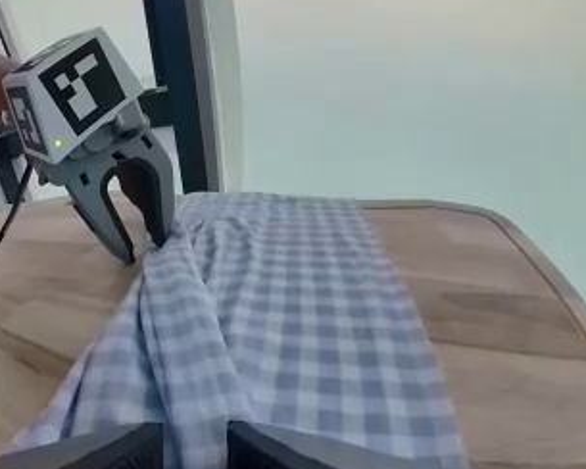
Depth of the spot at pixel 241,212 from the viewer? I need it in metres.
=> It's 0.366 m away.
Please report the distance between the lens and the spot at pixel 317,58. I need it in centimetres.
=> Looks like 68.2 cm.
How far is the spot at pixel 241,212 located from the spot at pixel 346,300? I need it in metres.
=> Around 0.198 m.
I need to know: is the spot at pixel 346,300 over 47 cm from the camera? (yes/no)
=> No
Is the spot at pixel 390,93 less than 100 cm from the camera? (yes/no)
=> Yes
